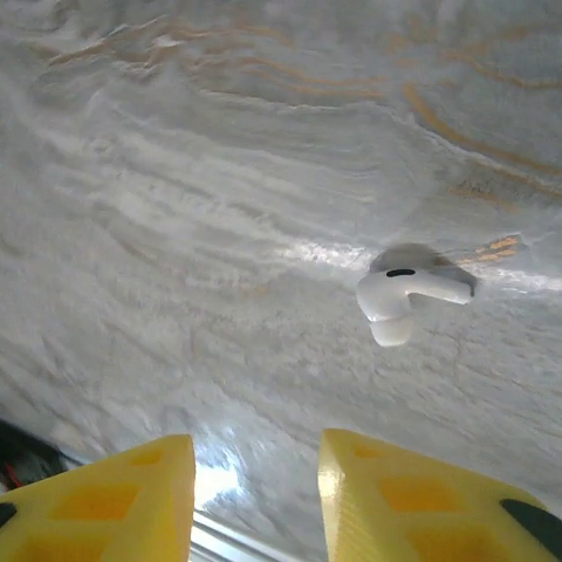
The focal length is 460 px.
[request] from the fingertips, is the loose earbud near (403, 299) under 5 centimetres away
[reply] no
